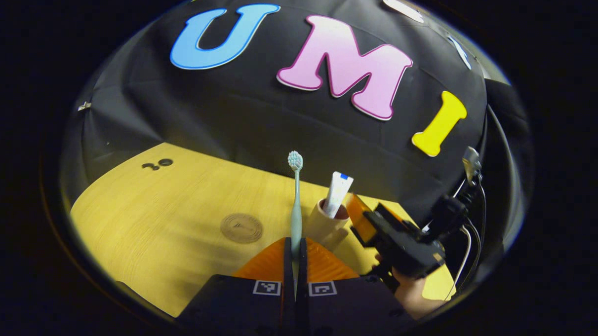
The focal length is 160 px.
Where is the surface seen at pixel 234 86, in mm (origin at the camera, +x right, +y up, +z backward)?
(-180, 264, -364)

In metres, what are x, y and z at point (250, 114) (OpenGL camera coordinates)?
(-0.142, 0.179, -0.426)

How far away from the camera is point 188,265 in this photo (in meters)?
0.161

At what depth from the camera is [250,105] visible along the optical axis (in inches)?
16.07

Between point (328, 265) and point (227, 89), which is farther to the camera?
point (227, 89)

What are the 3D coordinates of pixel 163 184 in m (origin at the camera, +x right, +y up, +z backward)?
(-0.357, -0.048, -0.300)

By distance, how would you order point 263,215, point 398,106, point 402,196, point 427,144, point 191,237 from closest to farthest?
point 191,237
point 263,215
point 398,106
point 427,144
point 402,196

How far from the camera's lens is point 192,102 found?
38.0 cm

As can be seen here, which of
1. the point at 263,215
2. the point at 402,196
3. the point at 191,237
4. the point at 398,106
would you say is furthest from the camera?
the point at 402,196

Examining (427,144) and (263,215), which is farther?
(427,144)

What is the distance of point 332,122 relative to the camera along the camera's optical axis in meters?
0.442

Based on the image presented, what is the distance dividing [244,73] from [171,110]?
0.301 m

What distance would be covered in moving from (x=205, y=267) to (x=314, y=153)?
0.453 meters

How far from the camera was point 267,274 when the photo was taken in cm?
7.6

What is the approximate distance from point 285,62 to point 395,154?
493 millimetres

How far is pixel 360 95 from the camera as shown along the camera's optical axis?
0.391 meters

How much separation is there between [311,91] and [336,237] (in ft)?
1.344

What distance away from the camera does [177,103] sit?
36.8 cm

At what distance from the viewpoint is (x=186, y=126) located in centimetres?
43.2

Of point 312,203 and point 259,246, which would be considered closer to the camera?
point 259,246

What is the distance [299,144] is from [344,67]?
304 millimetres

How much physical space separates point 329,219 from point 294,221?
156mm

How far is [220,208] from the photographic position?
12.77 inches
